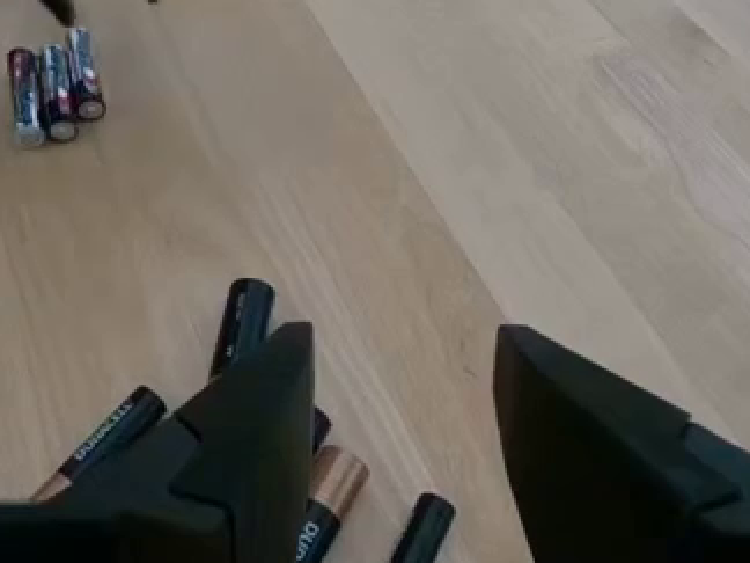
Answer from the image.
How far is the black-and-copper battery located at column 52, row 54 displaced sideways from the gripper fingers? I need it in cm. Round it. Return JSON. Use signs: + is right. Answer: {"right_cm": -12}
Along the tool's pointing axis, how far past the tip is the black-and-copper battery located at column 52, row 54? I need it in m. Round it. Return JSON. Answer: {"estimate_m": 0.18}
